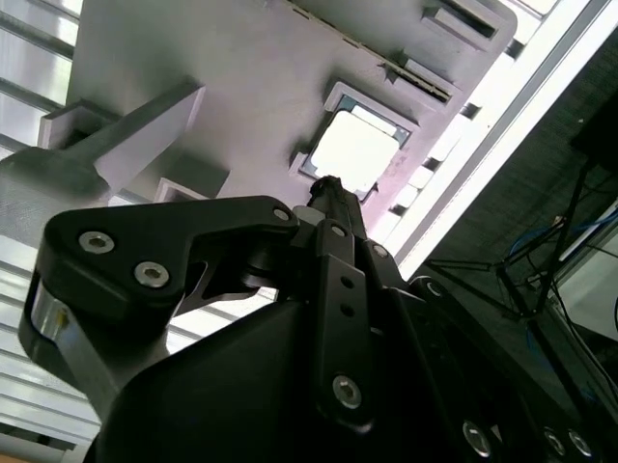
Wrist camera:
Given the tray @ column 242, row 58 and the point at column 336, row 320, return the one closer to the camera.
Answer:
The point at column 336, row 320.
what is distance between the cpu @ column 356, row 153 and the tray @ column 242, row 58
Answer:
8.6cm.
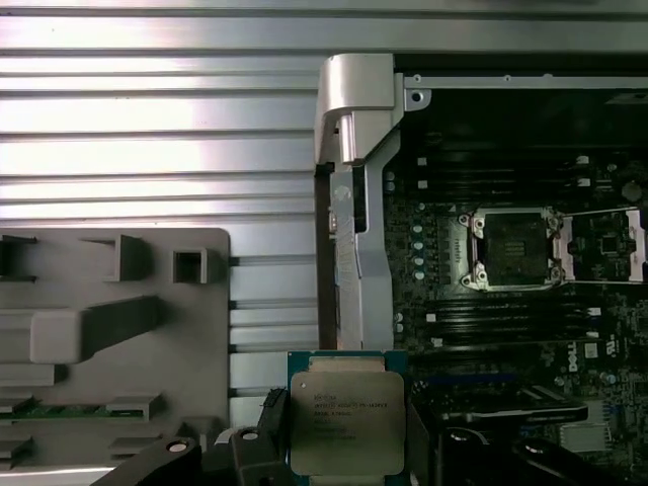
Given the open motherboard socket @ column 512, row 249 and the cpu @ column 346, row 419, return the one closer to the camera.
Answer:
The cpu.
what is distance between the open motherboard socket @ column 512, row 249 and the case wall @ column 359, row 201
Answer:
20.8cm.
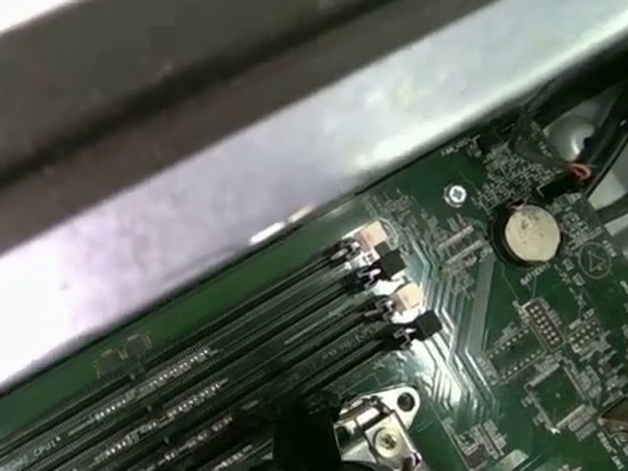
Given the point at column 3, row 338 and the coin battery @ column 526, row 232, return the one closer to the camera.
Answer:
The point at column 3, row 338.
what is distance between the point at column 487, row 323 and the coin battery @ column 526, row 232
Answer:
3.3cm.
